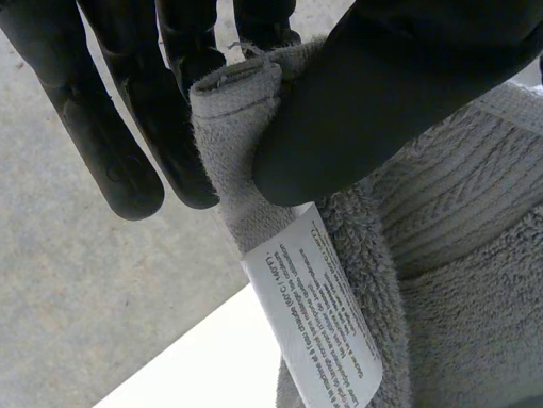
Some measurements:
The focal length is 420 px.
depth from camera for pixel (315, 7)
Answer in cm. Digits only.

81.9

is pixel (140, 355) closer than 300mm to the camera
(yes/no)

no

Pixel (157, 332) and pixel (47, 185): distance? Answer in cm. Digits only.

29.0

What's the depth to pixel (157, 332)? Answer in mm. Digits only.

675

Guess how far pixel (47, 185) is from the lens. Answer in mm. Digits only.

611

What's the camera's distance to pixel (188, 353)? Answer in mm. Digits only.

612

